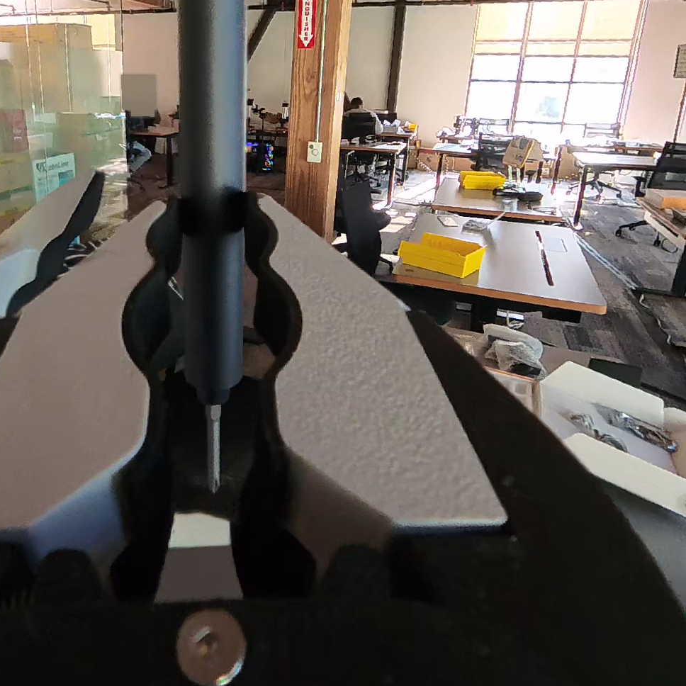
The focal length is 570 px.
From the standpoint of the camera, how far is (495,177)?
4.40 m

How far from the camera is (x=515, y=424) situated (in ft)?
0.28

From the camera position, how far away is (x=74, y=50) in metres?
3.04

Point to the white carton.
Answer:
(631,445)

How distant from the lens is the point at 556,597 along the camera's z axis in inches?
2.69

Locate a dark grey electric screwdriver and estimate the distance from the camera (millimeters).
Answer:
(207, 40), 115 millimeters

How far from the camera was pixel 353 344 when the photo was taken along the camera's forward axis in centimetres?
9.2

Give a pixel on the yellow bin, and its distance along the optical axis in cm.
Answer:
(441, 254), 241.1 cm

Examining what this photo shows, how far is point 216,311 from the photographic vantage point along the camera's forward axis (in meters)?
0.15

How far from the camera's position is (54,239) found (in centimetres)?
18.3
